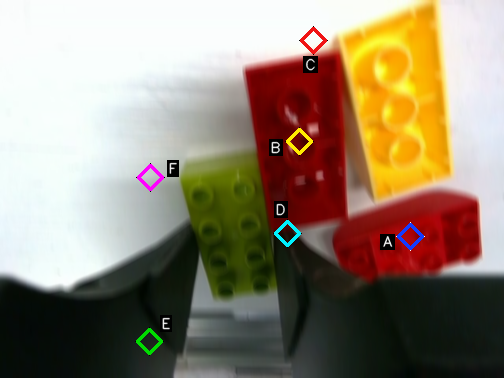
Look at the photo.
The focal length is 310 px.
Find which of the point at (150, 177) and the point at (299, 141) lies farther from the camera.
point at (150, 177)
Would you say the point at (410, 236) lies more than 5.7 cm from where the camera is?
yes
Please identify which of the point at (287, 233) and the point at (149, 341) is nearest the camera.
point at (149, 341)
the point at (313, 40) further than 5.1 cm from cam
yes
